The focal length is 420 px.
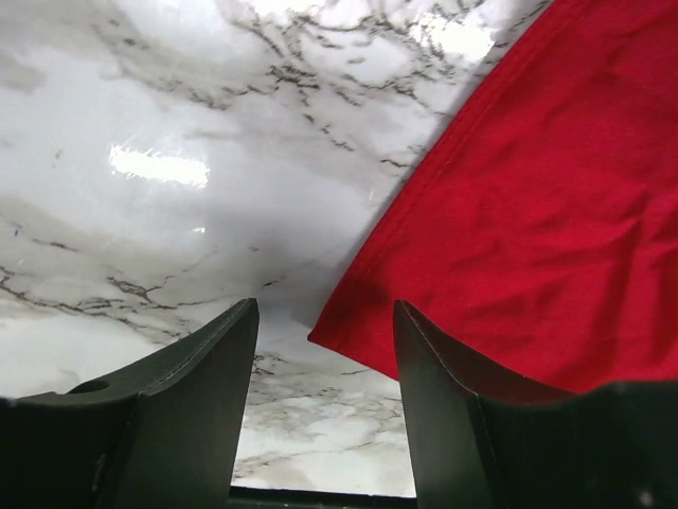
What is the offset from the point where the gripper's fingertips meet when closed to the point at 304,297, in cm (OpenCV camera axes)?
(-0.8, -0.5, 0.6)

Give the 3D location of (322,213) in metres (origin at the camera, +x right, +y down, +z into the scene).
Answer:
(-0.007, -0.016, 0.142)

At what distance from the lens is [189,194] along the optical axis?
13.5 centimetres

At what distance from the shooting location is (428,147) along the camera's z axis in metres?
0.136

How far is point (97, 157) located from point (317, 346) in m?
0.101

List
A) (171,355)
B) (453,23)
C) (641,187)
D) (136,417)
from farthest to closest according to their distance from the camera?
1. (641,187)
2. (453,23)
3. (171,355)
4. (136,417)

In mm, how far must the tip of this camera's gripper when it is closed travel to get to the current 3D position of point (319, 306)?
9

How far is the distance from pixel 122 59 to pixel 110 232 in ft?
0.178

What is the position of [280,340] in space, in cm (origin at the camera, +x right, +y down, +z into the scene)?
(-2.4, 3.2, 16.3)

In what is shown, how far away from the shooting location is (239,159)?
13.2cm

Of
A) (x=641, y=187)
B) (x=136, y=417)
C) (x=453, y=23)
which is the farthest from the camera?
(x=641, y=187)

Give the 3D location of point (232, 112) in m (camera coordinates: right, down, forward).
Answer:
(-0.033, -0.045, 0.126)

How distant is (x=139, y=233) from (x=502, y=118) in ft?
0.410

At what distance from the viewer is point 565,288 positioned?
0.526ft

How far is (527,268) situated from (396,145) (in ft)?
0.225

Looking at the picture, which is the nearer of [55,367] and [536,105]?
[536,105]

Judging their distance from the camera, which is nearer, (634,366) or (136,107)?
(136,107)

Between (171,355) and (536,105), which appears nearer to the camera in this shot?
(171,355)

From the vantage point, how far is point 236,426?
0.123m

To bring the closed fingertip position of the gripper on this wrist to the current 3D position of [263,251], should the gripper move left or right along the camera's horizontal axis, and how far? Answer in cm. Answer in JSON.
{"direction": "left", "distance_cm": 2.1}

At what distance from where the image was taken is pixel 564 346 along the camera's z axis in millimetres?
171

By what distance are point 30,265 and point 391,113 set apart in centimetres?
13.1

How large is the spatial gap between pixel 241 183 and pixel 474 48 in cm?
8.4

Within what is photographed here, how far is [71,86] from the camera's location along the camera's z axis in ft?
0.389

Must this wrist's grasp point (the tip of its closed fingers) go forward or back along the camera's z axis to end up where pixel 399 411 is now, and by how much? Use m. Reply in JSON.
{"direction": "forward", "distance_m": 0.036}

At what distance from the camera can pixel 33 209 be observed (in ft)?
0.434

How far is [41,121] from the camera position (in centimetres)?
12.2
